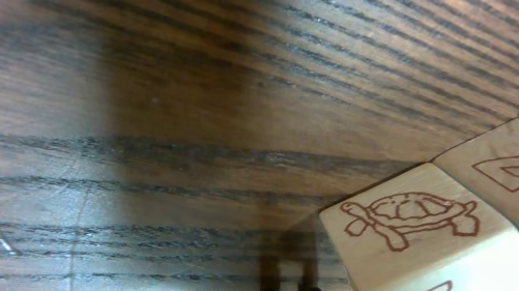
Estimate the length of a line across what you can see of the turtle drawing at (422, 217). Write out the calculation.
Physical span ≈ 2.8 cm
Edges: (346, 231), (474, 209)
Span in the image = √((474 - 346)² + (231 - 209)²) = 130 px
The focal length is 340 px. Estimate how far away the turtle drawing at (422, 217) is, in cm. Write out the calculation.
Distance from the camera = focal length · physical span / span in the image = 340 · 2.8 / 130 = 7.3 cm
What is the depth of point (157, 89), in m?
0.06
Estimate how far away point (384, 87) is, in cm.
7.3
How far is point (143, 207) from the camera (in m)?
0.07
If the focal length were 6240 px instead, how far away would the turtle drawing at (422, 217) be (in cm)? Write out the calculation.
Distance from the camera = focal length · physical span / span in the image = 6240 · 2.8 / 130 = 134.4 cm
